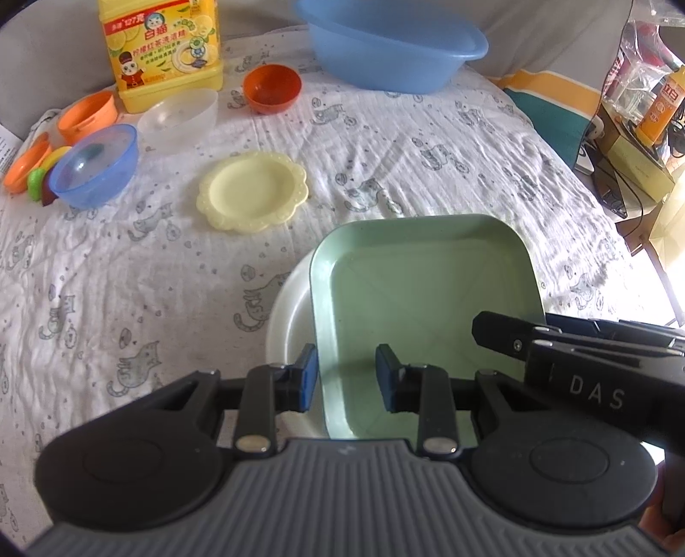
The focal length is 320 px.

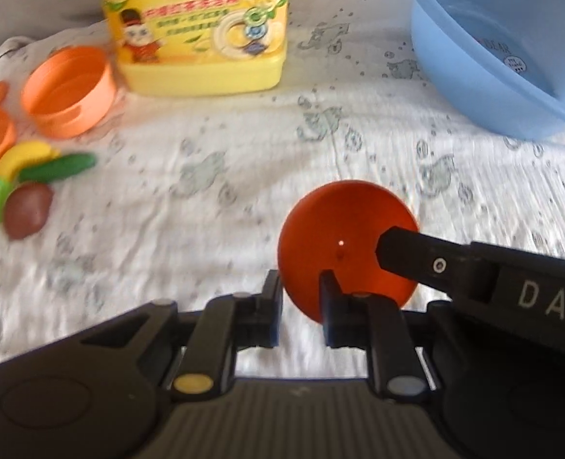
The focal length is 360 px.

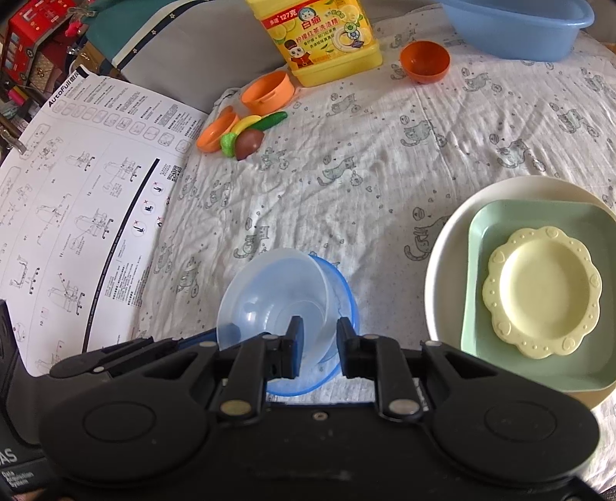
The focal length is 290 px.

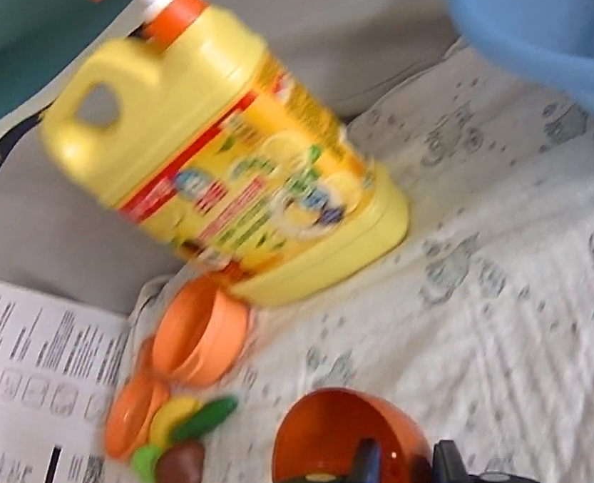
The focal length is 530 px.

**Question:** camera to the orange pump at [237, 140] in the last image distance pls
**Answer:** 29.7 cm.

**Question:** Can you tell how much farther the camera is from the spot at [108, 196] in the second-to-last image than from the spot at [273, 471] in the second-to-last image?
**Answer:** 41.6 cm.

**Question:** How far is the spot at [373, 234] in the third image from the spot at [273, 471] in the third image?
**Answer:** 22.7 cm.

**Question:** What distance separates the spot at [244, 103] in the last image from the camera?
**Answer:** 28.4 cm.

